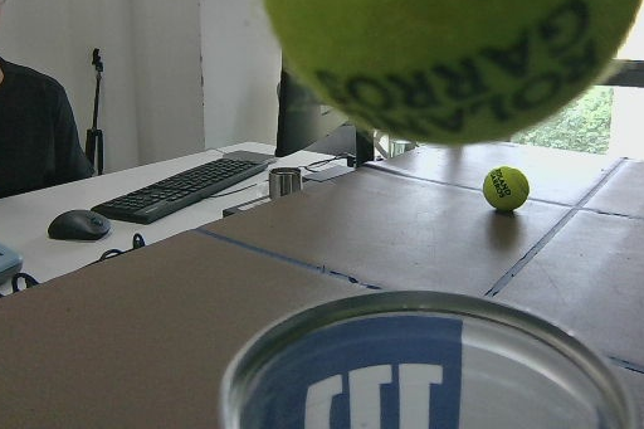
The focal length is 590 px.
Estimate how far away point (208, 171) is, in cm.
142.8
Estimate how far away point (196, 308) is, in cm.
57.2
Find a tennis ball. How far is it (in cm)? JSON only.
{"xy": [506, 186], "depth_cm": 86.1}
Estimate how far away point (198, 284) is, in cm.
62.6
